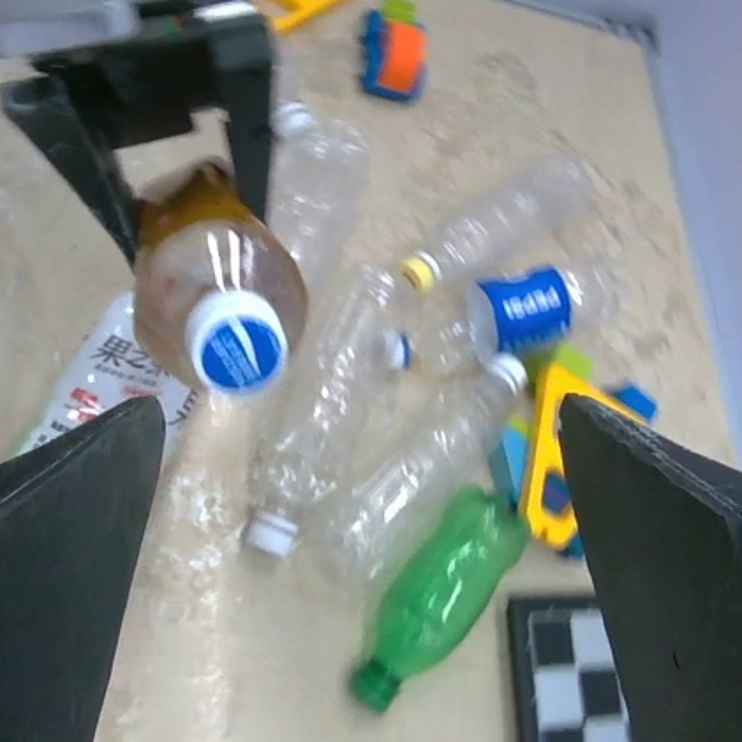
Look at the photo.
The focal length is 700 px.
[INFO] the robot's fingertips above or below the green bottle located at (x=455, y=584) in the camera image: above
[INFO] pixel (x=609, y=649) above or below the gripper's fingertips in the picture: below
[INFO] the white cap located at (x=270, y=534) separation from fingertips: 32.9 cm
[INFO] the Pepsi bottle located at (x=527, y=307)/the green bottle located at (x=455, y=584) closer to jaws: the green bottle
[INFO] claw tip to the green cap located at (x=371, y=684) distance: 35.9 cm
